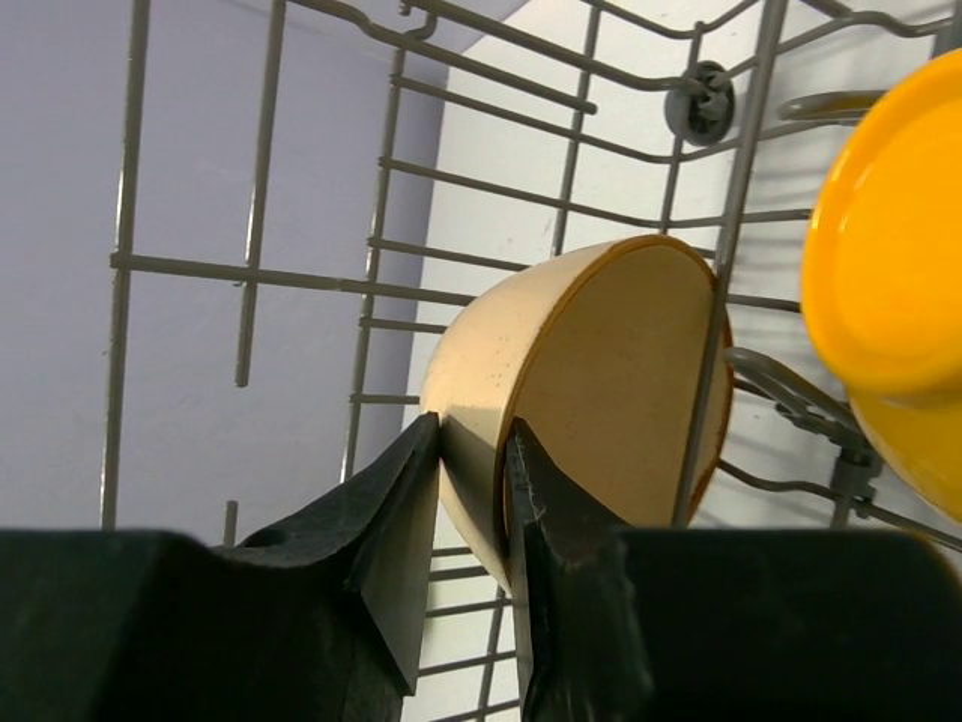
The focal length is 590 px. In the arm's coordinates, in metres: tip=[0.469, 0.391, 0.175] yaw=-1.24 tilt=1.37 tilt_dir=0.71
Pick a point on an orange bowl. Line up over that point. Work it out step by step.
Orange bowl: pixel (887, 256)
Where the gripper would land: (472, 430)
Error right in the image ≈ 0.085 m
Error up in the image ≈ 0.020 m
Image right, in the arm's axes = (cos(yaw), sin(yaw)) = (cos(-1.24), sin(-1.24)) = (0.325, -0.946)
Image up, in the arm's axes = (-sin(yaw), cos(yaw)) = (0.946, 0.325)
Move = error right × image right + error up × image up = 0.085 × (0.325, -0.946) + 0.020 × (0.946, 0.325) = (0.047, -0.074) m
New position = tip + move = (0.469, 0.391) + (0.047, -0.074) = (0.516, 0.317) m
Distance to move = √(0.047² + (-0.074)²) = 0.088 m
Lined up to begin with (within 0.02 m)? 0.088 ≥ 0.02, so no
